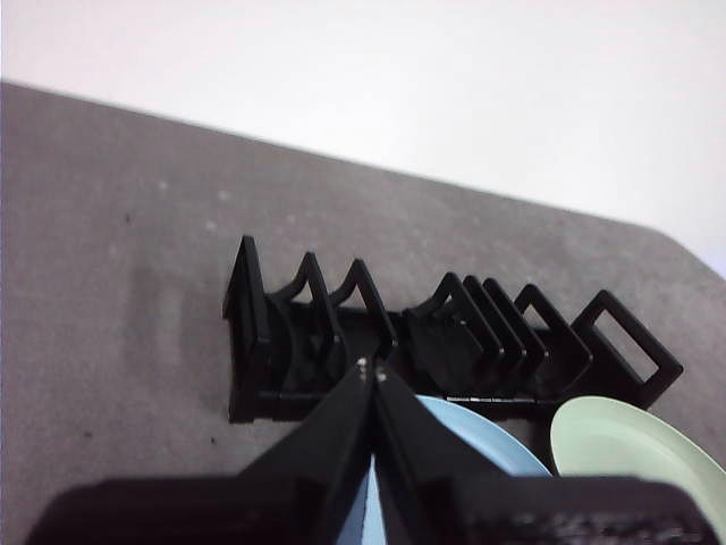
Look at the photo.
Please tell me whether point (427, 251) or point (154, 369) is farther from the camera.
point (427, 251)
Need depth of point (676, 122) from the camera. Give it in mm.
954
In this photo, does point (140, 397) lie less than 100 millimetres from the point the shot was taken from? (yes/no)
no
From the camera, how far is point (137, 91) in mm?
677
What depth would a depth sensor at the camera report for point (22, 244) in mm?
412
Camera-to-point (331, 194) range in mm?
689
